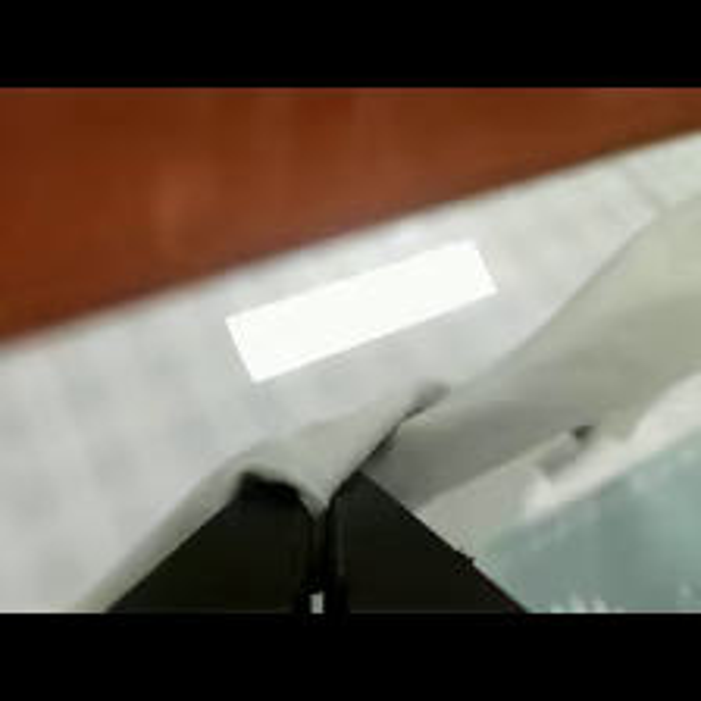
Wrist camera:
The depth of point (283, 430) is 727 mm.
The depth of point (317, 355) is 784 mm.
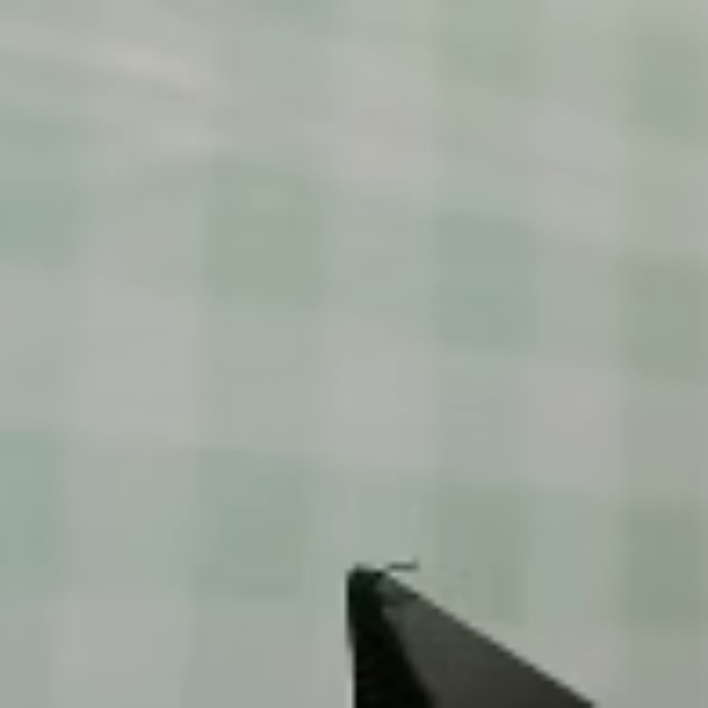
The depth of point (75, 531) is 415 mm.
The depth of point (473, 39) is 516 mm.
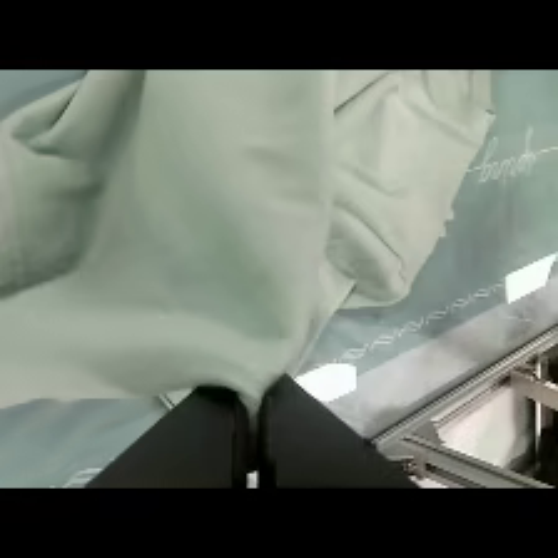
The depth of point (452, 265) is 508 mm.
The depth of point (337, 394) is 430 mm.
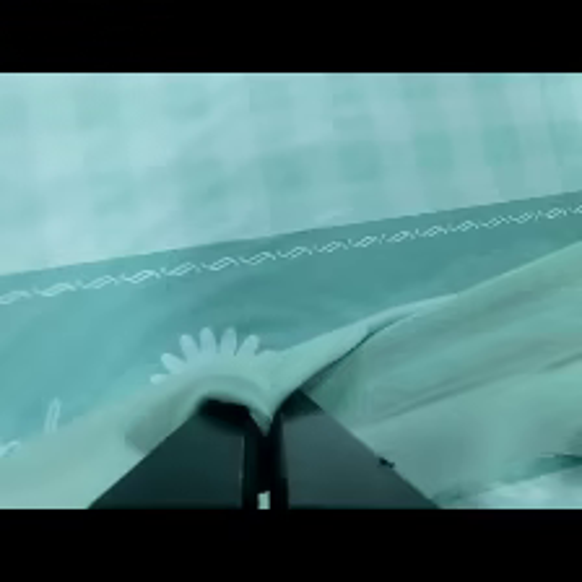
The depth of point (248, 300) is 529 mm.
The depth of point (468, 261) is 584 mm.
